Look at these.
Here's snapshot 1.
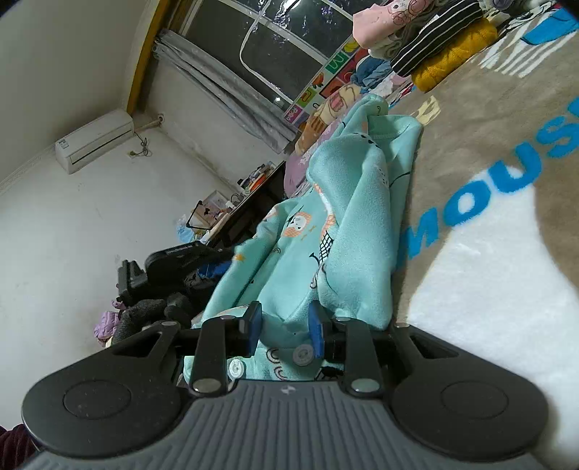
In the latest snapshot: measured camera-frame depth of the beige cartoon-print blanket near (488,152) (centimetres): 10.7
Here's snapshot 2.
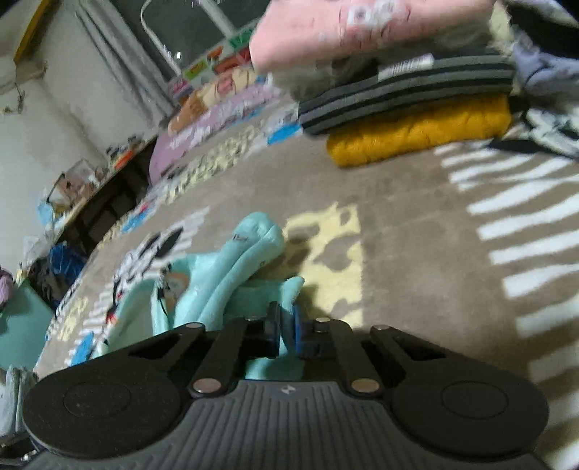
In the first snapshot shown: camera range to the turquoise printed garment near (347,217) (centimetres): 13.0
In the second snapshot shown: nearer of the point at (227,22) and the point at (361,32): point at (361,32)
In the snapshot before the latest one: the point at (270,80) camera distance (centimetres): 173.0
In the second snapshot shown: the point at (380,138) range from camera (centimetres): 21.7
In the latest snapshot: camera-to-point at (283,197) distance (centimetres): 28.9
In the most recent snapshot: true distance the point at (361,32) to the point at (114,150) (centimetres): 221.6
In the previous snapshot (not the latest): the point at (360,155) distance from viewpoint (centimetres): 16.3
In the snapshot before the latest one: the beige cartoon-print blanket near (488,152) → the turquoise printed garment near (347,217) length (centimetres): 8.8
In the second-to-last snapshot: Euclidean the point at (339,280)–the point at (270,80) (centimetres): 202.6
